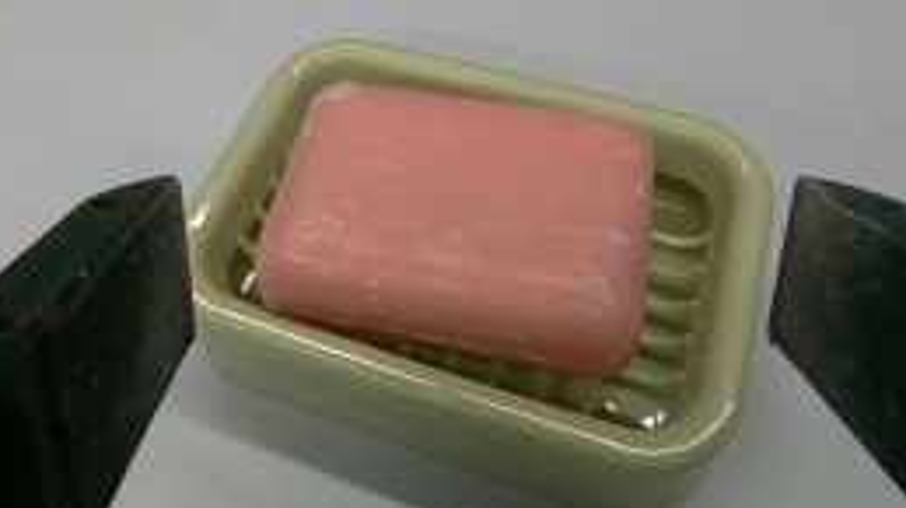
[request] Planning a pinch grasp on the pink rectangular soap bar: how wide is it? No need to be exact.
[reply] 5 cm.
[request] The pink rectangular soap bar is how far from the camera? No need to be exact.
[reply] 15 cm.
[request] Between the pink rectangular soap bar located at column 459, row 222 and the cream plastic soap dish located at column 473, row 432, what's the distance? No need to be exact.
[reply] 4 cm.
